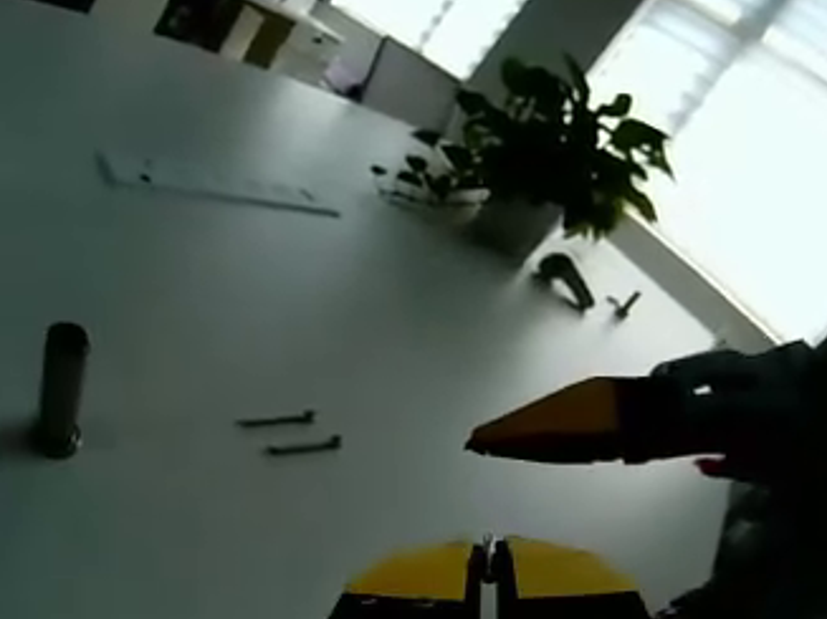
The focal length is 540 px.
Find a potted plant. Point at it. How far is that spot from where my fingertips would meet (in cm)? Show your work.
Where the fingertips would meet: pixel (495, 560), depth ≈ 11.6 cm
Potted plant: pixel (552, 157), depth ≈ 87.8 cm
Forward = object depth − fingertip depth = 87.8 − 11.6 = 76.2 cm
Right of the fingertips ≈ 11.8 cm
Down from the fingertips ≈ -31.4 cm
Straight-line distance = √(forward² + right² + down²) = √(76.2² + 11.8² + (-31.4)²) = 83.3 cm
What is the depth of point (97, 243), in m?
0.307
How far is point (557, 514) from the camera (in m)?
0.400
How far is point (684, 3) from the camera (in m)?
2.368
